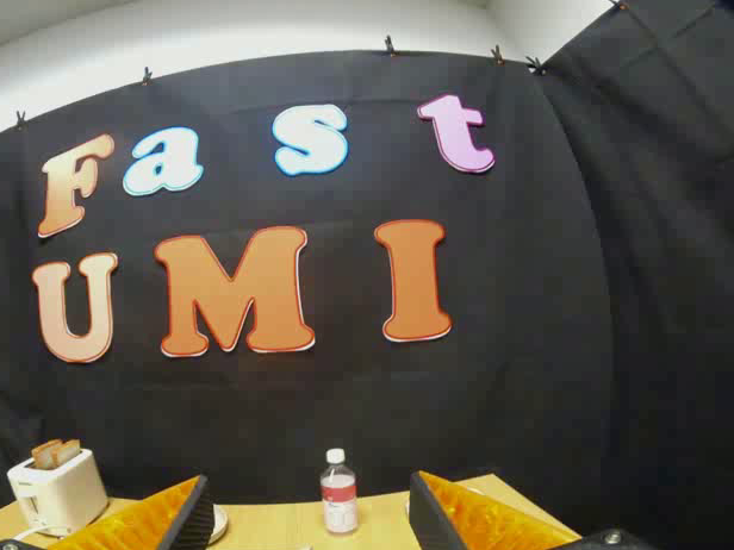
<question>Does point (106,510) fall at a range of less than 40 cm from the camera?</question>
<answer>No</answer>
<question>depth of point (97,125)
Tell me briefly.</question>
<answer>Point (97,125) sits 86 cm from the camera.</answer>
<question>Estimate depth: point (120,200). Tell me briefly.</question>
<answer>From where the picture was taken, point (120,200) is about 82 cm away.</answer>
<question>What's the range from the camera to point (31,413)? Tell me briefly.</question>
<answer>Along the camera's viewing axis, point (31,413) is 69 cm out.</answer>
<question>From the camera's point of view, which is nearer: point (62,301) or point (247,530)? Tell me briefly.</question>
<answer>Of point (62,301) and point (247,530), the shallower in depth is point (247,530).</answer>
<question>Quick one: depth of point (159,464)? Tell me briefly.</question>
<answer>The distance from the camera to point (159,464) is 71 cm.</answer>
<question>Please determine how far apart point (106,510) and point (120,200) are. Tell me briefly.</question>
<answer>Measured in 3D, the distance from point (106,510) to point (120,200) is 85 cm.</answer>
